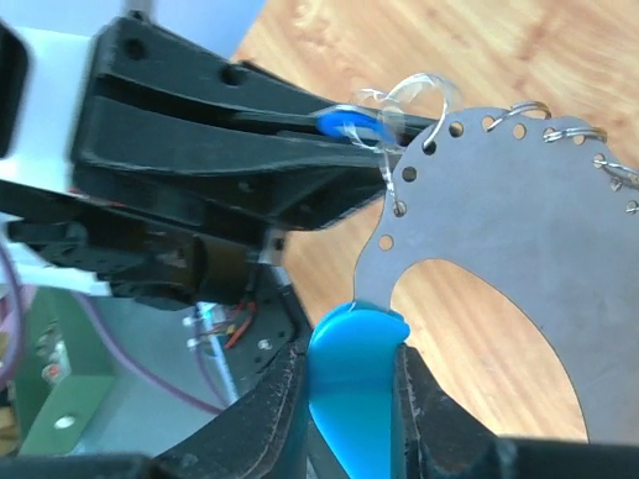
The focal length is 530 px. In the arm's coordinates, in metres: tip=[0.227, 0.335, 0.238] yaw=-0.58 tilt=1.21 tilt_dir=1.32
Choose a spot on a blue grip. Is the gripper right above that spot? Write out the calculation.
Blue grip: pixel (355, 409)
Going straight down, the gripper lands at: (584, 382)
Offset right in the image ≈ 0.006 m, ignoring height (the point only appears left of the landing spot because of the viewpoint)
Offset up in the image ≈ -0.015 m
Image right, in the arm's axes = (cos(yaw), sin(yaw)) = (cos(-0.58), sin(-0.58)) = (0.836, -0.548)
Image up, in the arm's axes = (-sin(yaw), cos(yaw)) = (0.548, 0.836)
Move = offset right × image right + offset up × image up = 0.006 × (0.836, -0.548) + (-0.015) × (0.548, 0.836) = (-0.003, -0.016) m
Target = tip + move = (0.227, 0.335) + (-0.003, -0.016) = (0.224, 0.319) m
Distance to move = √((-0.003)² + (-0.016)²) = 0.016 m
Lined up (within 0.02 m)? 0.016 < 0.02, so yes
